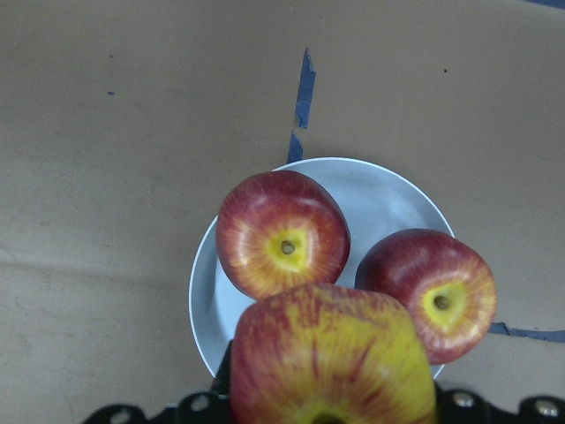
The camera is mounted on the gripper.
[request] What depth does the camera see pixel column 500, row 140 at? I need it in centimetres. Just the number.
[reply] 28.6
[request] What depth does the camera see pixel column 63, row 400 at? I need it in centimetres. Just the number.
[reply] 28.1
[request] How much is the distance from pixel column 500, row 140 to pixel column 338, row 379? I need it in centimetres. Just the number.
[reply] 24.3
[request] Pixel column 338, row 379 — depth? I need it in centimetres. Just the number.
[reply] 11.0
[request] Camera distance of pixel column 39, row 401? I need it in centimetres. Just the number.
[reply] 28.0
